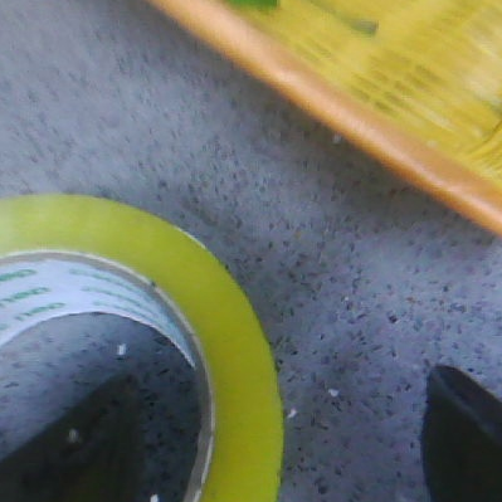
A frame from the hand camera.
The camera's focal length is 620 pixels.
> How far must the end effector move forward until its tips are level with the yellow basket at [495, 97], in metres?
The approach depth from the fingertips to the yellow basket at [495, 97] is about 0.115 metres.
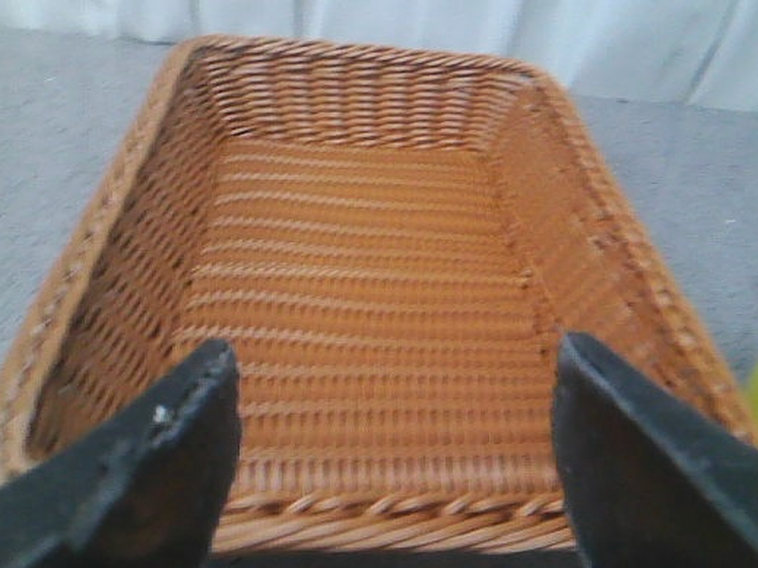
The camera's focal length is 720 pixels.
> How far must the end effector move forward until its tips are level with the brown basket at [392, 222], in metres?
The approach depth from the fingertips to the brown basket at [392, 222] is about 0.283 metres.
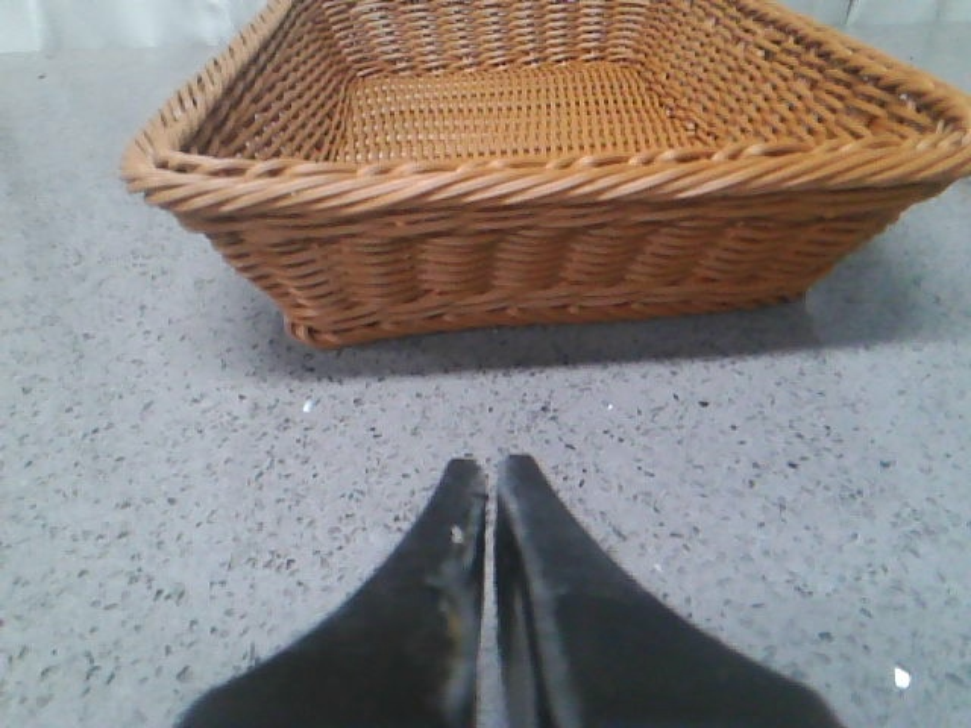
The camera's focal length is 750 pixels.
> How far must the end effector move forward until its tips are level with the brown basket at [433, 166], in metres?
The approach depth from the fingertips to the brown basket at [433, 166] is about 0.092 metres.
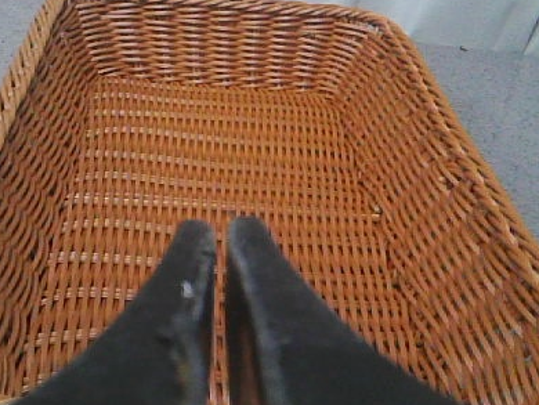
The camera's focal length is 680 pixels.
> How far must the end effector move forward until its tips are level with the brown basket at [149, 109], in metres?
The approach depth from the fingertips to the brown basket at [149, 109] is about 0.317 metres.
